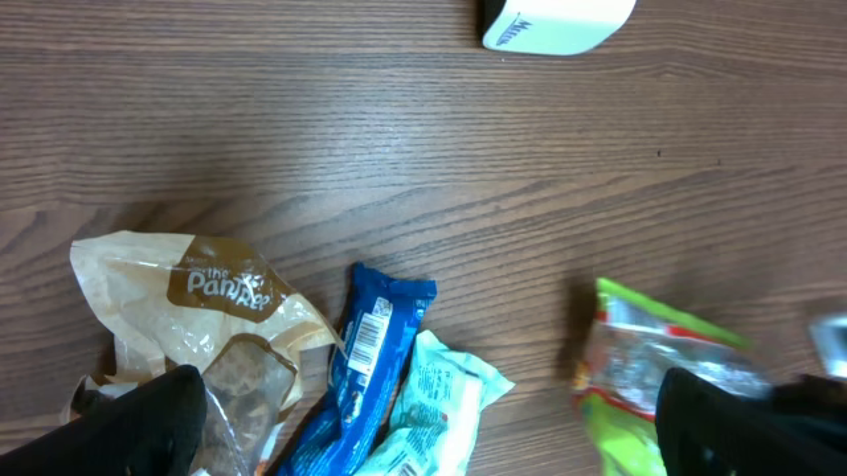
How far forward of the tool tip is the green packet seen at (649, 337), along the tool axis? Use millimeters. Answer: 180 millimetres
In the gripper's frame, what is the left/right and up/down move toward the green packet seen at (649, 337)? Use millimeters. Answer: 165 millimetres right, 131 millimetres down
